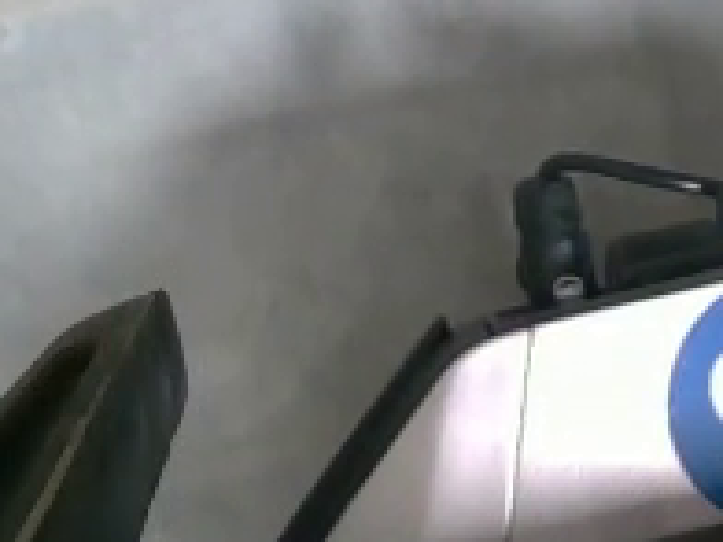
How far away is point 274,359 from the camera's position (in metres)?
0.67

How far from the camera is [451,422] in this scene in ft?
1.38

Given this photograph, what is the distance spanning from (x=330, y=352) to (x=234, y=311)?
0.06m

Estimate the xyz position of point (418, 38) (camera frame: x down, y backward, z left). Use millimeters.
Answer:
(-121, -645, -32)

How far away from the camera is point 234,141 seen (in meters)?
0.66

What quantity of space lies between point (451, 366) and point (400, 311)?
0.782 feet

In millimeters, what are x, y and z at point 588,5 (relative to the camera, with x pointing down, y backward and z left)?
(-140, -641, -121)

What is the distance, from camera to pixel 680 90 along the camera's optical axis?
644mm

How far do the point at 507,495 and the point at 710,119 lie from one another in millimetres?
310

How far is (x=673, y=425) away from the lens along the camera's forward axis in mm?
416

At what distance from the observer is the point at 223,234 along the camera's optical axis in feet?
2.16

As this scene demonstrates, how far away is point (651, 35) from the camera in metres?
0.64

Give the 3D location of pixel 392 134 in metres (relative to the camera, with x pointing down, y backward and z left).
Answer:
(-0.071, -0.651, -0.019)

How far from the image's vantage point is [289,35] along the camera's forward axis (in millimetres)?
648

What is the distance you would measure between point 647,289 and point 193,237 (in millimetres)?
305

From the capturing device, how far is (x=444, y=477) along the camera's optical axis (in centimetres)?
42.2
